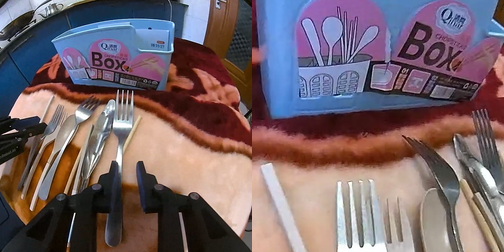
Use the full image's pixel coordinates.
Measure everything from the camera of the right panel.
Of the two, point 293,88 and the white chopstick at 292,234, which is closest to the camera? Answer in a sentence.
That's the white chopstick at 292,234.
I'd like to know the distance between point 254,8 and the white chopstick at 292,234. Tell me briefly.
About 27.0 centimeters.
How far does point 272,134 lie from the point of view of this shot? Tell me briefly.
Approximately 16.1 centimeters.
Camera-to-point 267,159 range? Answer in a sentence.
It's roughly 14.7 centimeters from the lens.
